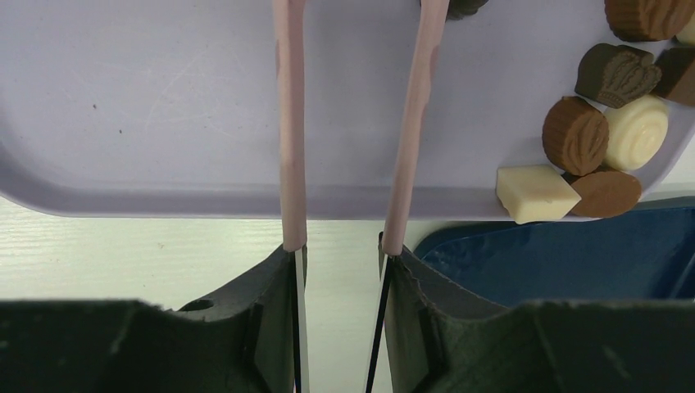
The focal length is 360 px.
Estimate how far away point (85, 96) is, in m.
0.137
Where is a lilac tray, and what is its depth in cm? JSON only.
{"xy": [138, 96], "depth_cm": 13.9}
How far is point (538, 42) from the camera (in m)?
0.143
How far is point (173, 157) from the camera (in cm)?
15.3
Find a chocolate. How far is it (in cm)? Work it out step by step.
Position in the image: (619, 78)
Opposite edges: (610, 106), (627, 47)
Size in the image = √((627 - 610)² + (106 - 47)²) = 61 px
Physical size ≈ 2.3 cm
Distance = focal length × physical size / size in the image = 360 × 2.3 / 61 = 13.6 cm
